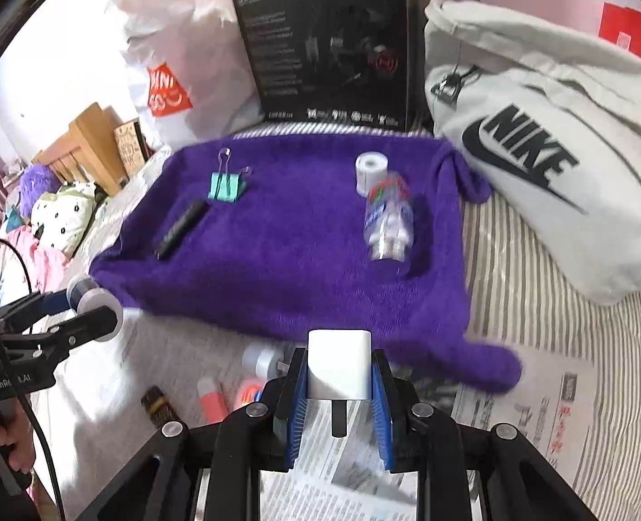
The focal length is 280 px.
Which is further off, pixel column 415, row 245 or pixel column 369, row 322?
pixel column 415, row 245
Given pixel column 224, row 130 and pixel column 453, row 221, return the one farther from the camera.
pixel column 224, row 130
Give an estimate of the distance between pixel column 369, row 322 and pixel column 224, row 130.
35.8 centimeters
Which is the far one, pixel column 375, row 60 or pixel column 265, row 280?
pixel column 375, row 60
